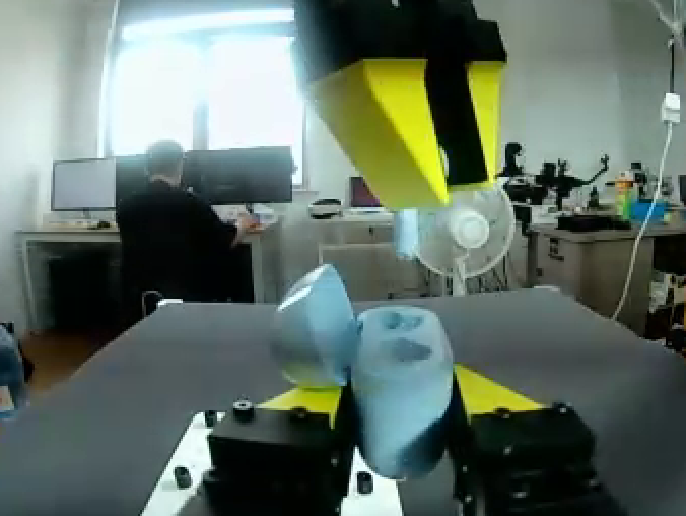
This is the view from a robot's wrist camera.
which is nearer, the point at (86,19) or the point at (214,228)
a: the point at (86,19) b: the point at (214,228)
=> b: the point at (214,228)
which is nearer, the point at (173,153) or the point at (291,275)
a: the point at (173,153) b: the point at (291,275)
=> a: the point at (173,153)
which is nearer, the point at (147,106) or the point at (214,350)
a: the point at (214,350) b: the point at (147,106)
=> a: the point at (214,350)
Could you estimate how far the point at (55,90) is from the camera?
a: 1.18 meters b: 2.46 meters c: 0.27 meters d: 0.57 meters
=> b: 2.46 meters
